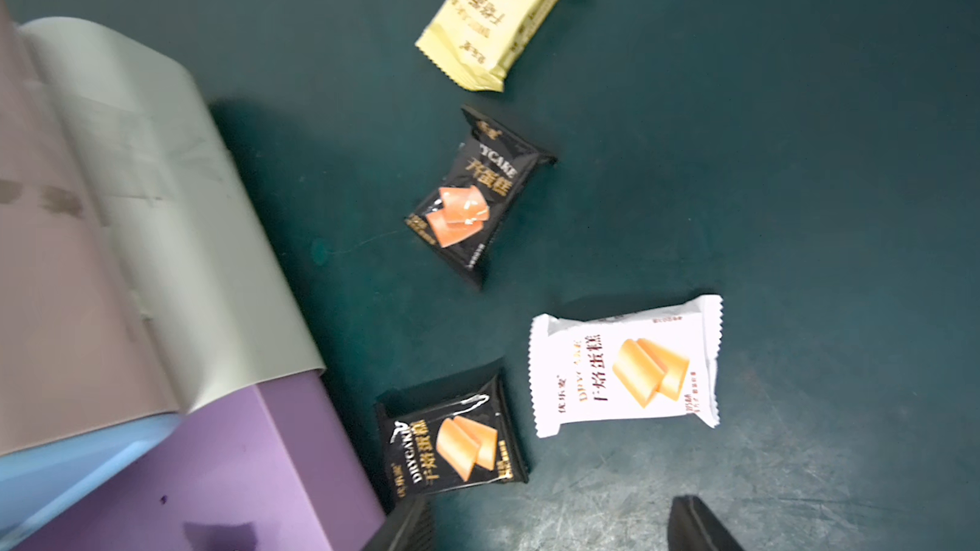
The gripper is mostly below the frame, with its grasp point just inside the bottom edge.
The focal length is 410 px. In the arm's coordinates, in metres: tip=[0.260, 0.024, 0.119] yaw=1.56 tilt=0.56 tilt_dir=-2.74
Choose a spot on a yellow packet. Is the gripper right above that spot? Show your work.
Yellow packet: pixel (500, 11)
Spot straight below the gripper: (596, 424)
Gap right in the image ≈ -0.045 m
Gap up in the image ≈ 0.187 m
Image right, in the arm's axes = (cos(yaw), sin(yaw)) = (cos(1.56), sin(1.56)) = (0.011, 1.000)
Image up, in the arm's axes = (-sin(yaw), cos(yaw)) = (-1.000, 0.011)
Move = gap right · image right + gap up · image up = -0.045 · (0.011, 1.000) + 0.187 · (-1.000, 0.011) = (-0.187, -0.043) m
Goal = tip + move = (0.260, 0.024) + (-0.187, -0.043) = (0.073, -0.019) m
Distance to move = √((-0.187)² + (-0.043)²) = 0.192 m
Lined up (within 0.02 m)? 0.192 ≥ 0.02, so no
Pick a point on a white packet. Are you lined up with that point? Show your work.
White packet: pixel (624, 367)
Spot straight below the gripper: (596, 424)
Gap right in the image ≈ 0.014 m
Gap up in the image ≈ 0.026 m
Image right, in the arm's axes = (cos(yaw), sin(yaw)) = (cos(1.56), sin(1.56)) = (0.011, 1.000)
Image up, in the arm's axes = (-sin(yaw), cos(yaw)) = (-1.000, 0.011)
Move = gap right · image right + gap up · image up = 0.014 · (0.011, 1.000) + 0.026 · (-1.000, 0.011) = (-0.026, 0.014) m
Goal = tip + move = (0.260, 0.024) + (-0.026, 0.014) = (0.234, 0.038) m
Distance to move = √((-0.026)² + 0.014²) = 0.030 m
Lined up (within 0.02 m)? 0.030 ≥ 0.02, so no
